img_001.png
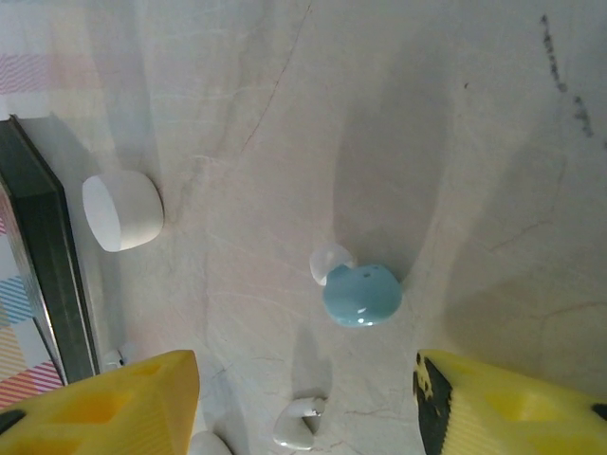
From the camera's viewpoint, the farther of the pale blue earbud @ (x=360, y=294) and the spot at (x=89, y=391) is the pale blue earbud @ (x=360, y=294).
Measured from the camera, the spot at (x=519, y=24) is 6.2 cm away.
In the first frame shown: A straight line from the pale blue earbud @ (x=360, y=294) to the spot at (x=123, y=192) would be 13.6 cm long.
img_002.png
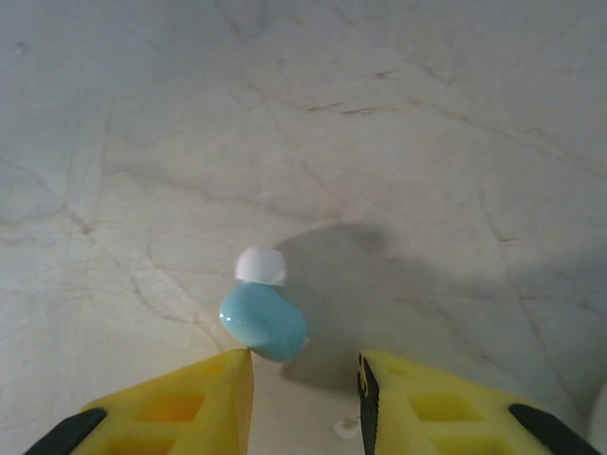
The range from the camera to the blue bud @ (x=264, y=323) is 8.9 cm.
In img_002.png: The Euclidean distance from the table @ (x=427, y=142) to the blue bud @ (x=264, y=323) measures 5.9 cm.
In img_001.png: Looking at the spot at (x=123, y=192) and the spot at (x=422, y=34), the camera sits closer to the spot at (x=422, y=34).
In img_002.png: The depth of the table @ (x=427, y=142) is 9.1 cm.
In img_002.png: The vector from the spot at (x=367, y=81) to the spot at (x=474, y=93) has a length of 2.6 cm.
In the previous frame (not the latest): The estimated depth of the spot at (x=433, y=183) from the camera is 8.2 cm.
